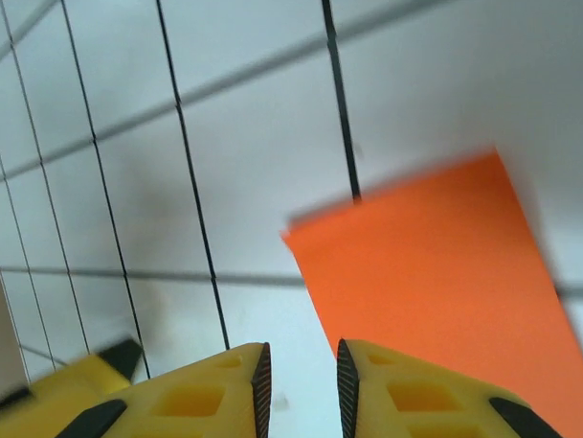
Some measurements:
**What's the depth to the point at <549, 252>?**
approx. 11.8 cm

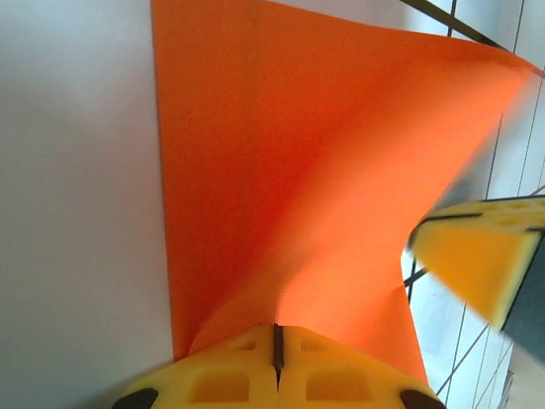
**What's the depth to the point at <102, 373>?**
approx. 6.4 cm

